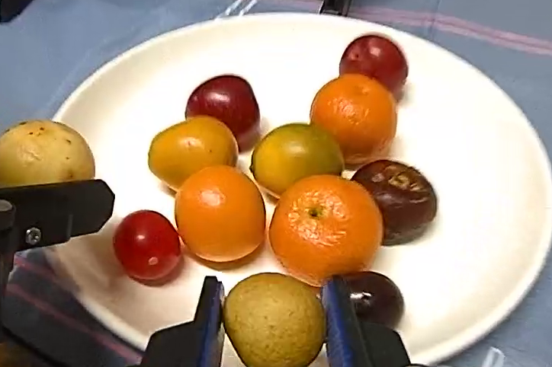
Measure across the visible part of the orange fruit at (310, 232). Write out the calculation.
True size ~ 4.4 cm
Opposite edges: (270, 246), (378, 209)
Size in the image = sqrt((378 - 270)**2 + (246 - 209)**2) = 114 px
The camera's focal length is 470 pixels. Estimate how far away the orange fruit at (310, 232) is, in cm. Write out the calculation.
Distance = focal length * true size / size in the image = 470 * 4.4 / 114 = 18.1 cm
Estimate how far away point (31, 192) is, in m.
0.120
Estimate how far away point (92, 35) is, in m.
0.354
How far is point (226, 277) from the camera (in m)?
0.193
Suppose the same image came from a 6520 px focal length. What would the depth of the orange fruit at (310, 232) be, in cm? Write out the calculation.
Distance = focal length * true size / size in the image = 6520 * 4.4 / 114 = 251.6 cm
